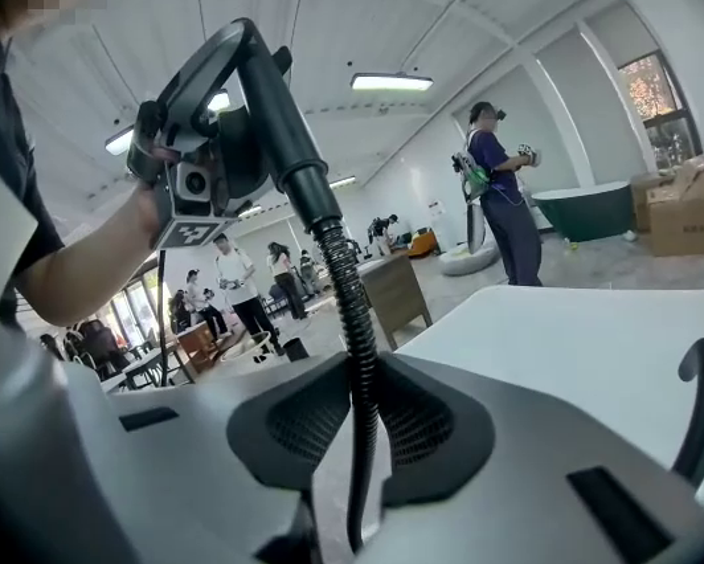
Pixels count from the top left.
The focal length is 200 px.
Does the spot at pixel (254,246) fall at a range of less than 31ft from the camera?
Yes.
the depth at the spot at pixel (426,178), in feet?
11.8
As seen in the photo, which lies farther from the camera: the spot at pixel (533,311) or the spot at pixel (441,182)?
spot at pixel (441,182)
Which of these two is further from the camera: the spot at pixel (424,252), the spot at pixel (491,362)?
spot at pixel (424,252)
Could you estimate how far the spot at pixel (510,217) is from the camera, in feet?
3.7
If I drew a straight line from the spot at pixel (510,217) to the spot at pixel (533,311), how long would it be, in feet?
3.0
How far would I have to move to get from the spot at pixel (426,178) to the spot at pixel (491,362) in a straight line, in feet?
13.2
Taking depth into account, what's the distance between the spot at pixel (254,246) and the spot at pixel (424,252), in feet?
12.7
